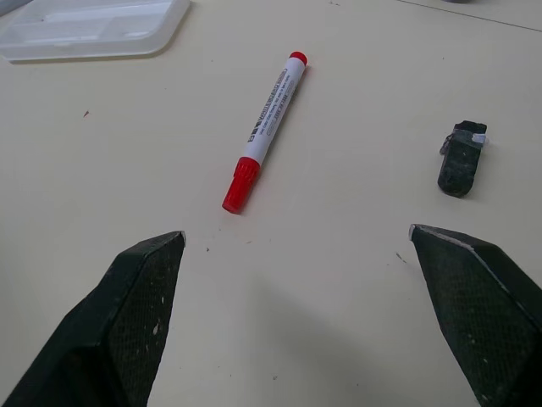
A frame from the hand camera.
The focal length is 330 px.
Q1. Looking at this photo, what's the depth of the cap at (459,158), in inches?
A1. 6.5 inches.

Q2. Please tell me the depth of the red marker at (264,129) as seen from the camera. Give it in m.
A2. The red marker at (264,129) sits about 0.202 metres away.

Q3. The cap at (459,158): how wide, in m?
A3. 0.020 metres or so.

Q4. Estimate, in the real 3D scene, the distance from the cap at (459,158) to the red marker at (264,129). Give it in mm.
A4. Around 107 millimetres.

